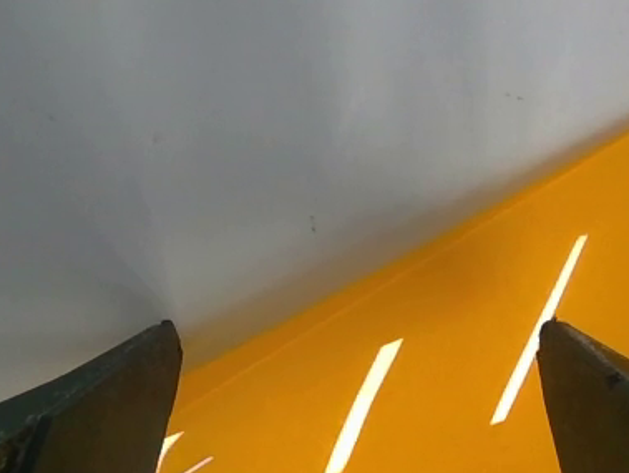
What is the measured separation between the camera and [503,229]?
164mm

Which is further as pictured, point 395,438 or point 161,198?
point 395,438

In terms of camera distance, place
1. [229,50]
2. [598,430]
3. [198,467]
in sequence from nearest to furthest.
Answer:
1. [598,430]
2. [229,50]
3. [198,467]

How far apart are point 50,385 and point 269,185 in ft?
0.204

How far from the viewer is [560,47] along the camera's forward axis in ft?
0.497

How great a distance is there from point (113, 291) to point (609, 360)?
10.4 cm

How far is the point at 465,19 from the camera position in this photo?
143 mm

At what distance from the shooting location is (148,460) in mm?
131

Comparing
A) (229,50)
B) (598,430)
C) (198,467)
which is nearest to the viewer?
(598,430)

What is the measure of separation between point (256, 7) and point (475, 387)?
110 mm

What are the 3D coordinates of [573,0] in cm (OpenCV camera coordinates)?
(6.0, -5.5, 14.8)

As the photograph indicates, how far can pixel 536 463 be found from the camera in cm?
19.1

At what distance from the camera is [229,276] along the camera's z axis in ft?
0.499

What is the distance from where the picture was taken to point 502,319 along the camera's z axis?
16.8 cm

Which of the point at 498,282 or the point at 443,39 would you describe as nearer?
the point at 443,39

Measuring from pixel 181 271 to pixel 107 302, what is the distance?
0.70 inches

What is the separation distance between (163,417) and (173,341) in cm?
1.7

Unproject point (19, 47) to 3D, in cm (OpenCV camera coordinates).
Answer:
(-5.5, -3.5, 12.6)

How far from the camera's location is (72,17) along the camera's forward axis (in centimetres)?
12.6

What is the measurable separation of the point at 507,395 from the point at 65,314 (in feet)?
0.374

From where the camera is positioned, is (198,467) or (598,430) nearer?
(598,430)

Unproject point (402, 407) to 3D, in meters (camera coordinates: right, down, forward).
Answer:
(0.023, 0.045, 0.168)

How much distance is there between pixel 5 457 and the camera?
81 millimetres
